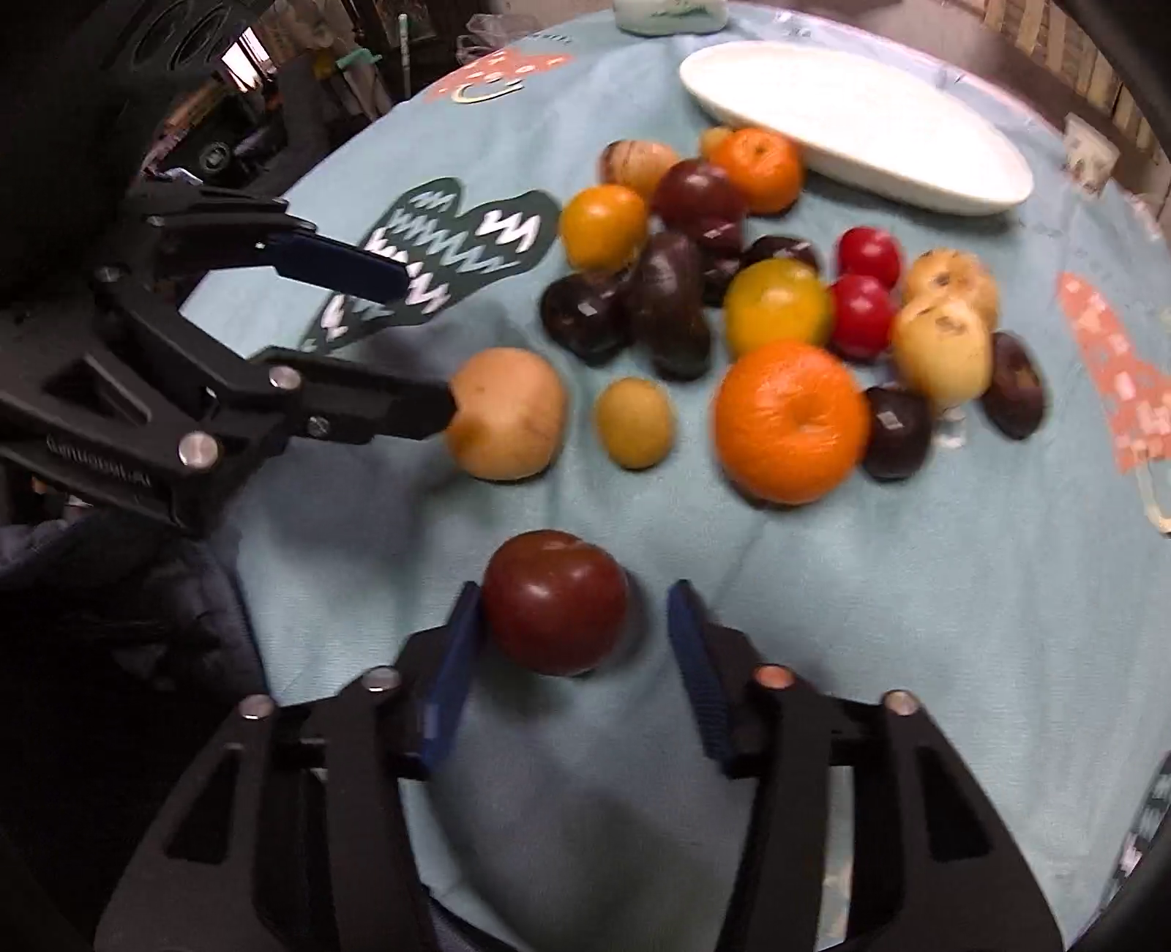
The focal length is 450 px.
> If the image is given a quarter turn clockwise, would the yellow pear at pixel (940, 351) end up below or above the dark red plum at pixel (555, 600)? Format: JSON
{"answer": "below"}
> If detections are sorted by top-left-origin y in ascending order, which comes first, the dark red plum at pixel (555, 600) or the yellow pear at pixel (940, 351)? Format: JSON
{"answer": "the yellow pear"}
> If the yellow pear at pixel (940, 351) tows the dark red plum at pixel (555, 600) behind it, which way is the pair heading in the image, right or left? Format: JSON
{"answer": "right"}
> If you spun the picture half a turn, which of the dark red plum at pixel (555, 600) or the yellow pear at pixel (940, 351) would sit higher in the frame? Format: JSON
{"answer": "the dark red plum"}
